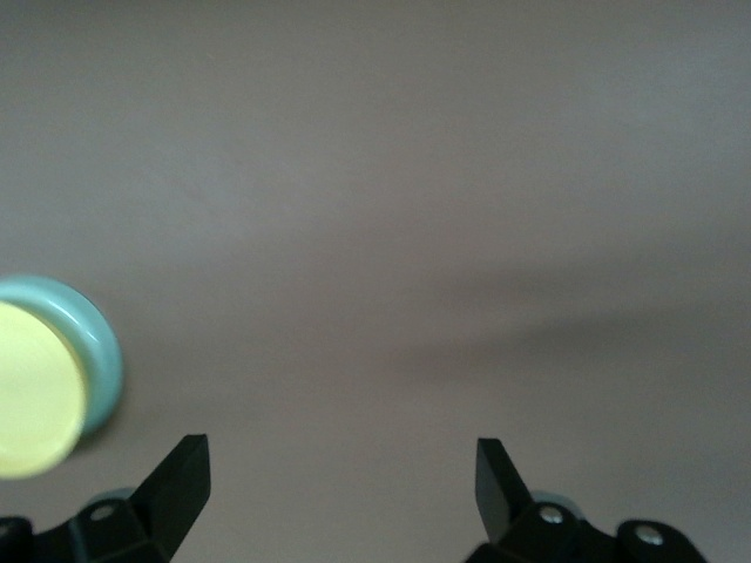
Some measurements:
<question>Sideways move to line up with the yellow plate at (35, 393), please. A rough figure will do. Tell me briefly.</question>
<answer>About 30 cm to the left, I think.</answer>
<question>depth of the yellow plate at (35, 393)
A rough figure will do. Tell me briefly.</question>
<answer>Looks like 42 cm.</answer>
